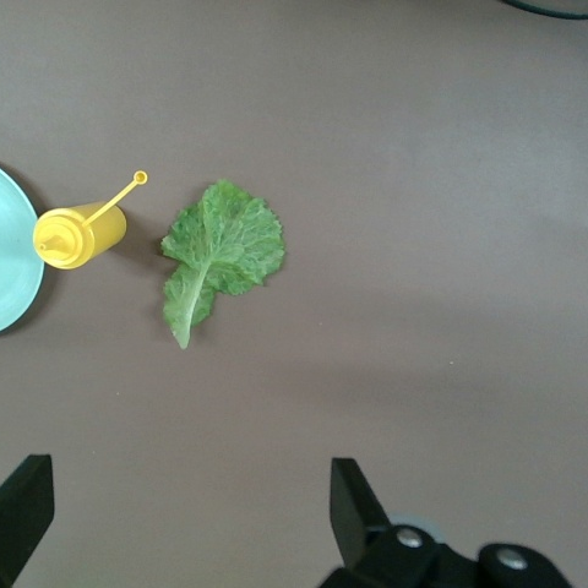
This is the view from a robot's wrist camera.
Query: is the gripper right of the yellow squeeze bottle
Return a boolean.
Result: True
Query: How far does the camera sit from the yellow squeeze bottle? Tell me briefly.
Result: Its depth is about 35.3 cm.
